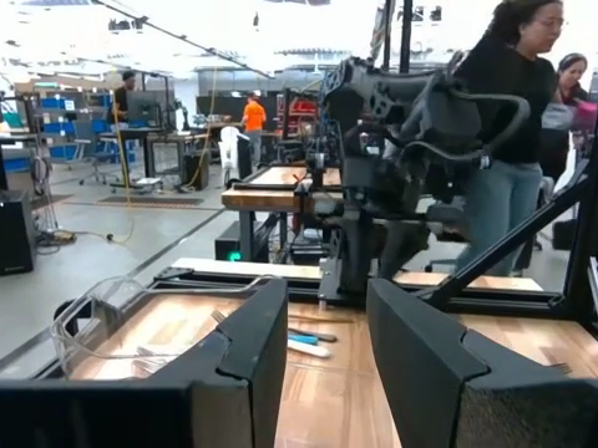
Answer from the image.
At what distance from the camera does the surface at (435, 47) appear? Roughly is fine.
192 inches
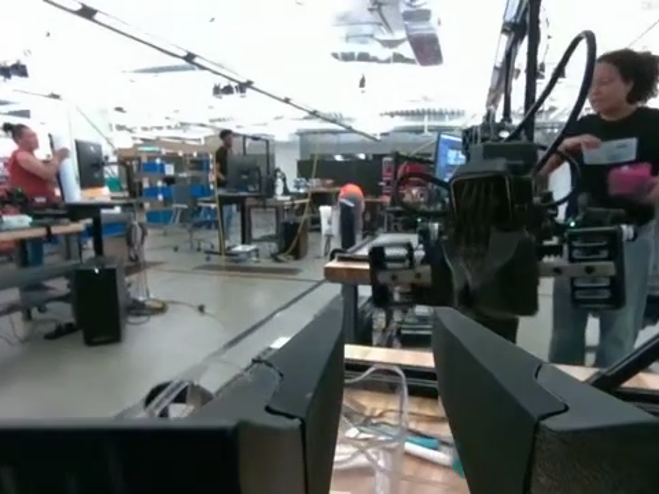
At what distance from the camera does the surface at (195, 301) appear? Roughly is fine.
174 inches
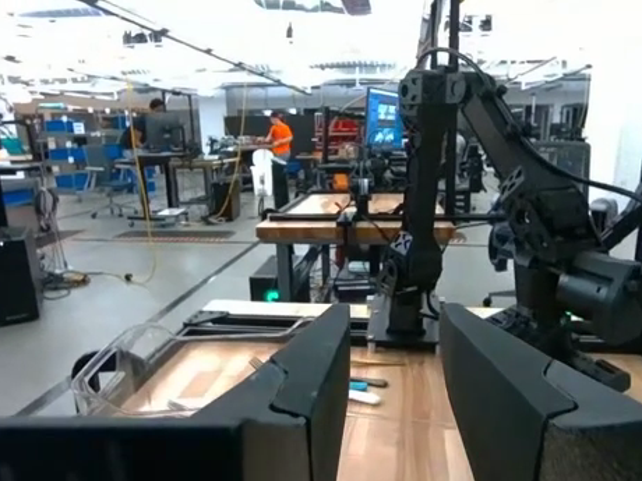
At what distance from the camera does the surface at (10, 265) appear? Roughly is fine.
128 inches
